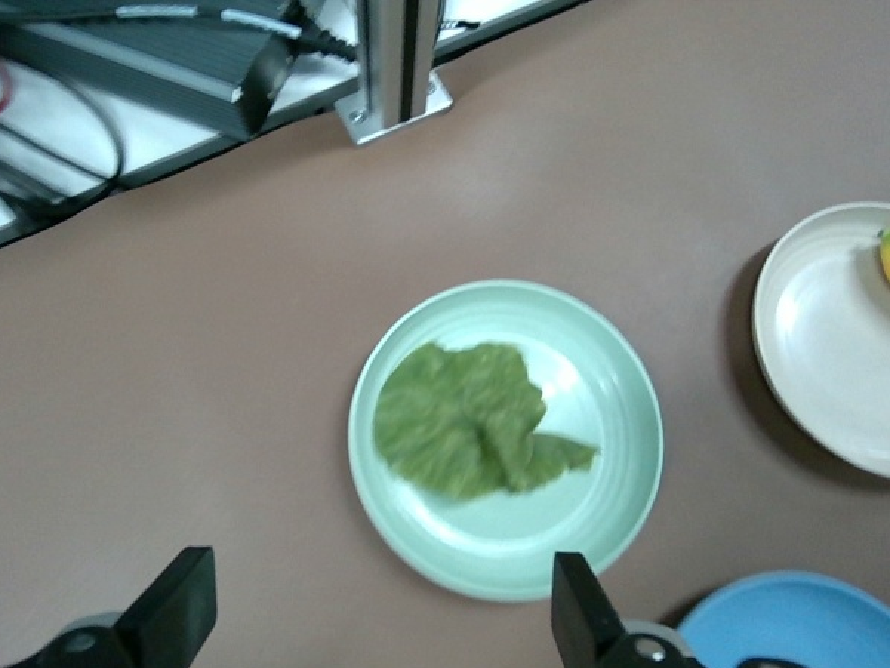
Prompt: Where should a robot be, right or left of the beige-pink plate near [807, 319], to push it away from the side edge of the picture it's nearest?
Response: Right.

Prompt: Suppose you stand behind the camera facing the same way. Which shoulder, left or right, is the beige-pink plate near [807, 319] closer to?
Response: Right.

